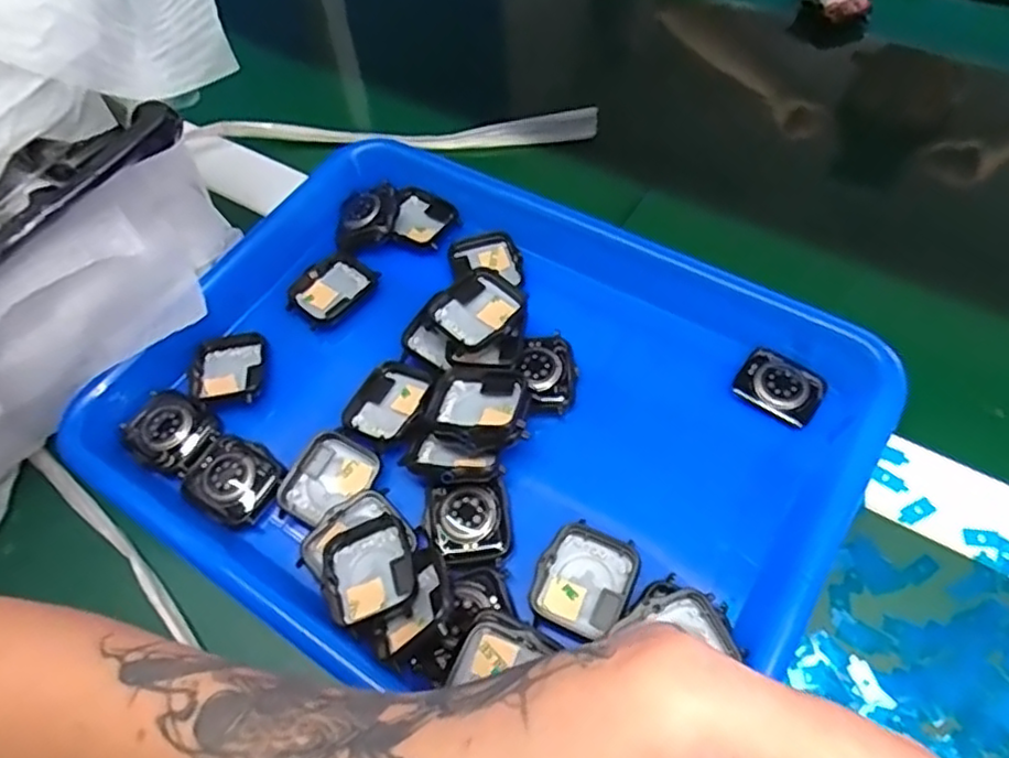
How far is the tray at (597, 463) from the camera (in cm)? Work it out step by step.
Edges: (85, 388), (781, 677)
Physical size: about 36.8 cm
Size in pixels = sqrt((781 - 85)^2 + (677 - 388)^2) = 754 px
Focal length: about 690 px
Depth = focal length * physical size / size in pixels = 690 * 36.8 / 754 = 33.7 cm
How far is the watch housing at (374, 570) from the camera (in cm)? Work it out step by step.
Edges: (372, 518), (372, 619)
Physical size: about 4.3 cm
Size in pixels = 619 - 518 = 101 px
Depth = focal length * physical size / size in pixels = 690 * 4.3 / 101 = 29.4 cm
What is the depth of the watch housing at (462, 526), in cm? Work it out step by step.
Edges: (423, 521), (511, 521)
Physical size: about 3.9 cm
Size in pixels = 511 - 423 = 88 px
Depth = focal length * physical size / size in pixels = 690 * 3.9 / 88 = 30.6 cm
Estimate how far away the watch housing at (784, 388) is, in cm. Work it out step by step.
Edges: (741, 366), (818, 407)
Physical size: about 4.2 cm
Size in pixels = sqrt((818 - 741)^2 + (407 - 366)^2) = 87 px
Depth = focal length * physical size / size in pixels = 690 * 4.2 / 87 = 33.3 cm
